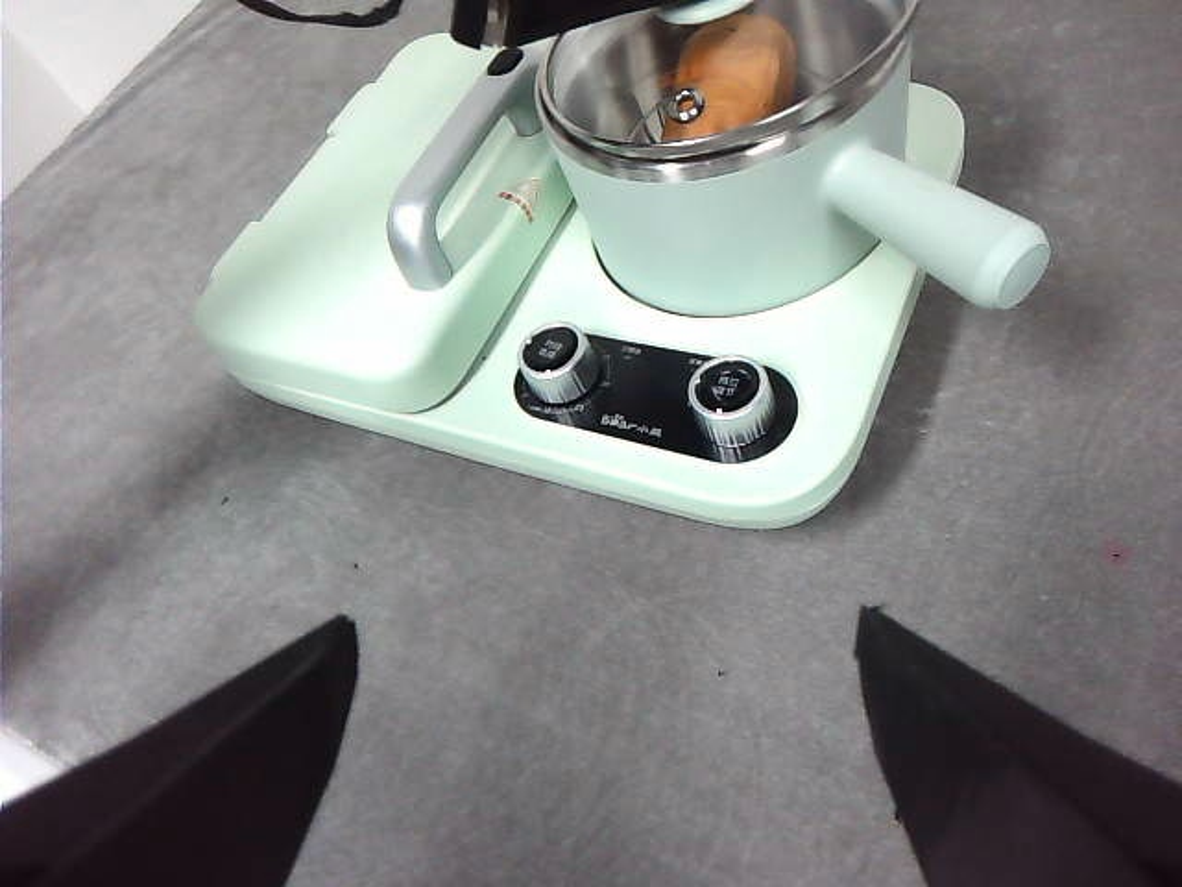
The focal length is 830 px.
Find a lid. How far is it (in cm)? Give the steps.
Position in the image: (687, 82)
Endpoints: (543, 106), (901, 43)
Apparent span = sqrt((901 - 543)^2 + (106 - 43)^2) = 364 px
Actual span ≈ 13.9 cm
Distance from the camera = focal length * actual span / apparent span = 830 * 13.9 / 364 = 31.7 cm
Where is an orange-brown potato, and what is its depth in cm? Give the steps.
Position in the image: (741, 56)
Endpoints: (675, 86), (797, 55)
Apparent span = sqrt((797 - 675)^2 + (86 - 55)^2) = 126 px
Actual span ≈ 5.4 cm
Distance from the camera = focal length * actual span / apparent span = 830 * 5.4 / 126 = 35.6 cm
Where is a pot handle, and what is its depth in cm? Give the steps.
Position in the image: (990, 254)
Endpoints: (827, 174), (1038, 280)
Apparent span = sqrt((1038 - 827)^2 + (280 - 174)^2) = 236 px
Actual span ≈ 8.5 cm
Distance from the camera = focal length * actual span / apparent span = 830 * 8.5 / 236 = 29.9 cm
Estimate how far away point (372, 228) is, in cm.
43.6
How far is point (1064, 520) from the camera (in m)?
0.341
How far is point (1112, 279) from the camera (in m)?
0.395
